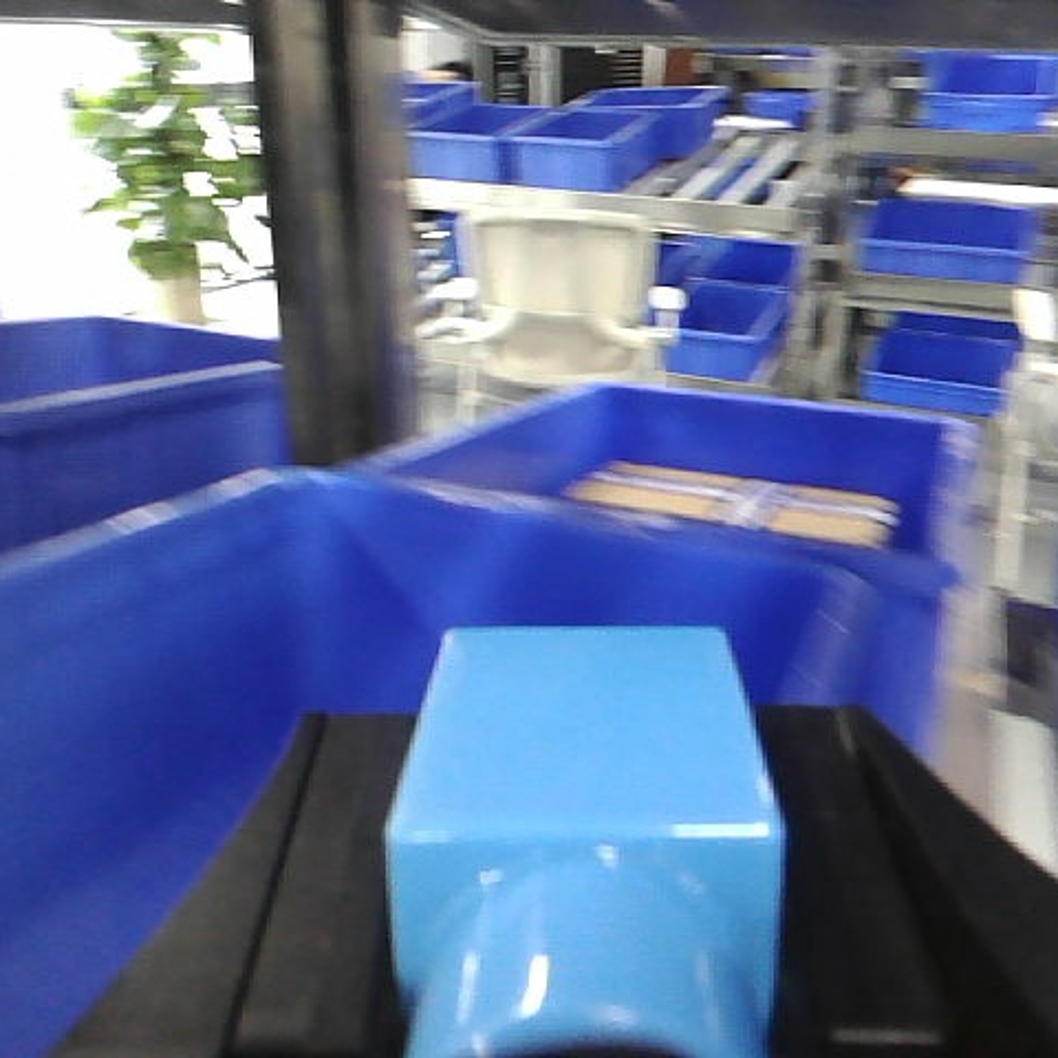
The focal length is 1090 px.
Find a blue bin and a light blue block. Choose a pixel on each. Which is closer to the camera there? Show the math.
Blue bin: pixel (109, 417), depth ≈ 75.0 cm
Light blue block: pixel (585, 827), depth ≈ 8.6 cm
Compare the depths: 8.6 < 75.0
Closer: light blue block
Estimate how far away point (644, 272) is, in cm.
216.2
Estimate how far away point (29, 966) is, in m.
0.447
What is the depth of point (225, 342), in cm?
104.9
